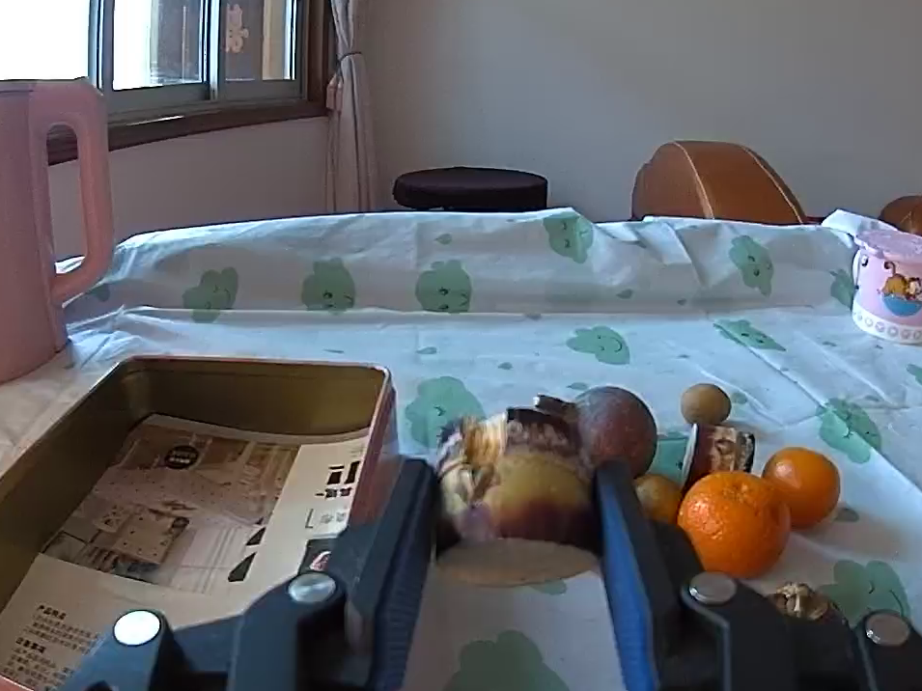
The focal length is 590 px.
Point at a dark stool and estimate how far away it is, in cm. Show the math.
Position in the image: (430, 187)
Edges: (393, 187), (546, 191)
Size in the image = √((546 - 393)² + (191 - 187)²) = 153 px
Real size ≈ 57.1 cm
Distance = focal length × real size / size in the image = 590 × 57.1 / 153 = 220.2 cm
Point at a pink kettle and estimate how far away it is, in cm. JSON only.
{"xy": [11, 331], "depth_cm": 30.8}
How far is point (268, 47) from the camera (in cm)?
198.2
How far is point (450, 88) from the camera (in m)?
2.454
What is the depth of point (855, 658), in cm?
6.1
